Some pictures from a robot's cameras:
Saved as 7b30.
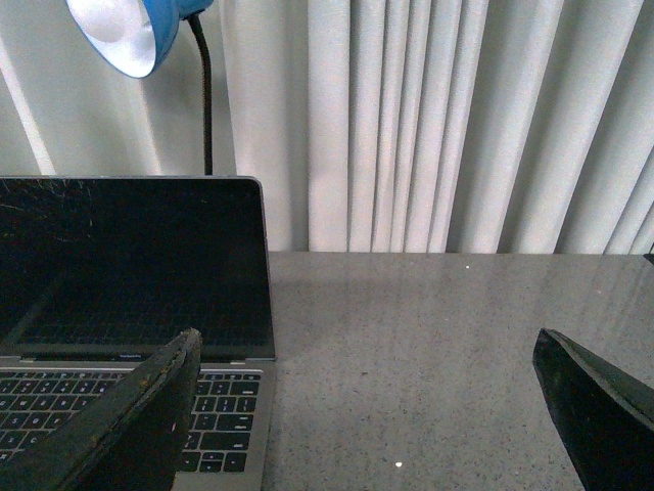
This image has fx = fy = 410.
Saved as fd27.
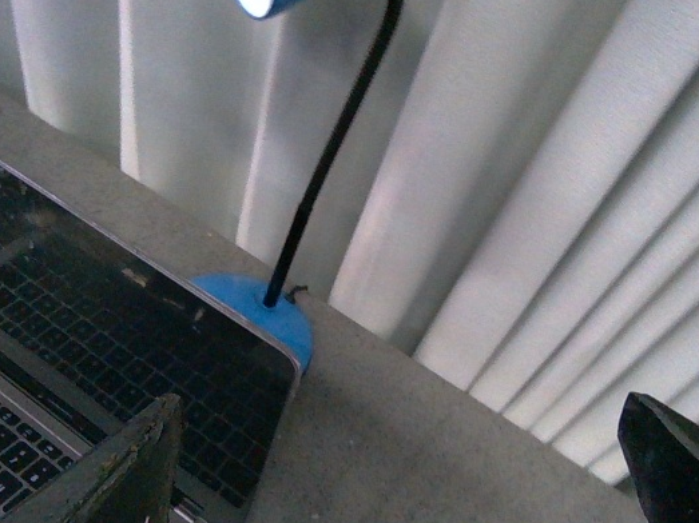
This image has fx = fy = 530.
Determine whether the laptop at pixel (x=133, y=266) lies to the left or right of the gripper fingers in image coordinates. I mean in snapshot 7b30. Left.
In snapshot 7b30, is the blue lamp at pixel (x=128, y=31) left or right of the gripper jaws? Left.
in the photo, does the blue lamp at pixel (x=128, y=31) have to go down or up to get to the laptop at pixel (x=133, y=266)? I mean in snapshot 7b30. Down.
